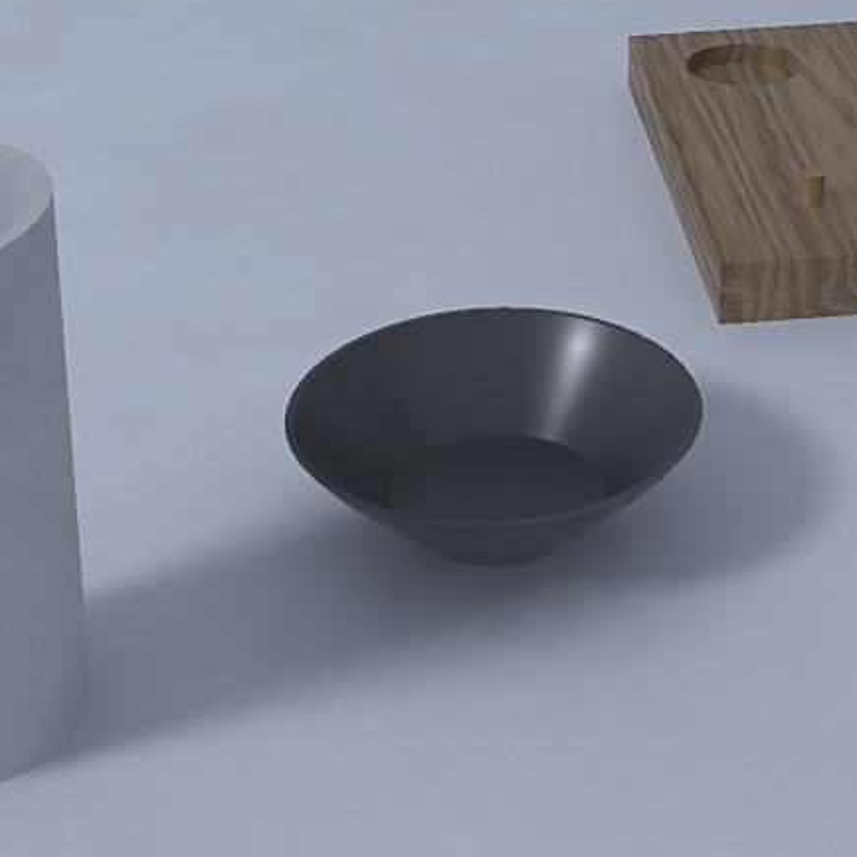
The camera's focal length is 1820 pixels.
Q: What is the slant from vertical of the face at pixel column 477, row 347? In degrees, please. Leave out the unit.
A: 40
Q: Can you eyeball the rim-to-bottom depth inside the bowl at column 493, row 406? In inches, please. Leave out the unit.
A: 0.9
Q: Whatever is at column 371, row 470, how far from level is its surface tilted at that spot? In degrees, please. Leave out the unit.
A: 46
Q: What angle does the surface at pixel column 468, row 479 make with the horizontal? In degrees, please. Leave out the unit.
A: 0
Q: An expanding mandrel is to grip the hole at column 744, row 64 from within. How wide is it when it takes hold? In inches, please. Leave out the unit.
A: 1.6
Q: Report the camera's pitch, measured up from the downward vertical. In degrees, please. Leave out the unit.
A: 58
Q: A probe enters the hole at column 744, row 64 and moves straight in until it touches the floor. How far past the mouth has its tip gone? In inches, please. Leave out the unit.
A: 0.3
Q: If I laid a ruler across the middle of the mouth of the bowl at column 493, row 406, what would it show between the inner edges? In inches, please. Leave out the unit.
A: 3.6
